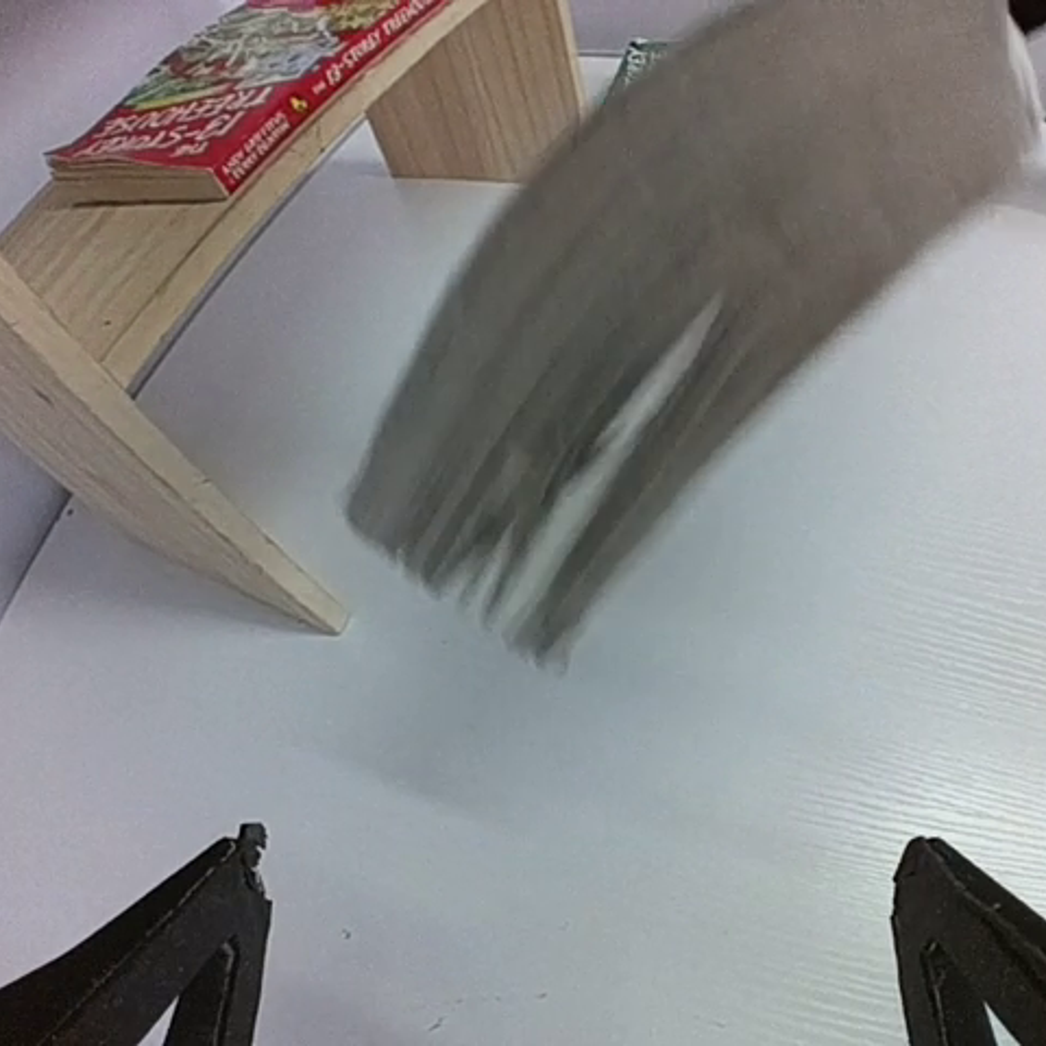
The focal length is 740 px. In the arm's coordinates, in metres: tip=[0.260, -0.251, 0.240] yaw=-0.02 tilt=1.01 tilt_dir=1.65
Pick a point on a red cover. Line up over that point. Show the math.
Red cover: pixel (236, 92)
Going straight down, the gripper lands at: (673, 914)
Error right in the image ≈ -0.156 m
Error up in the image ≈ 0.294 m
Image right, in the arm's axes = (cos(yaw), sin(yaw)) = (cos(-0.02), sin(-0.02)) = (1.000, -0.020)
Image up, in the arm's axes = (-sin(yaw), cos(yaw)) = (0.020, 1.000)
Move = error right × image right + error up × image up = -0.156 × (1.000, -0.020) + 0.294 × (0.020, 1.000) = (-0.150, 0.297) m
Target = tip + move = (0.260, -0.251) + (-0.150, 0.297) = (0.110, 0.046) m
Length of the move = √((-0.150)² + 0.297²) = 0.333 m
Lined up to begin with (within 0.02 m)? 0.333 ≥ 0.02, so no
